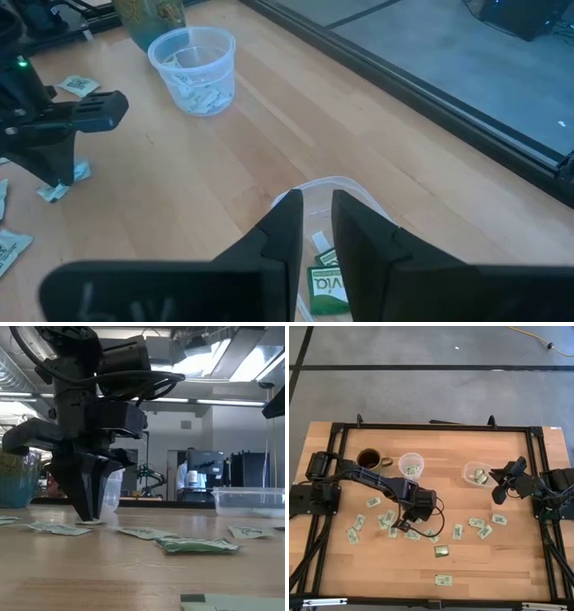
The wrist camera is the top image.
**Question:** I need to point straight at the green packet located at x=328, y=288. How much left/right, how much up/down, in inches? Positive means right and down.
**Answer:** [1.0, 5.4]

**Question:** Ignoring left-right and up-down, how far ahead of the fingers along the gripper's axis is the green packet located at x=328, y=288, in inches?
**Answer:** 4.0

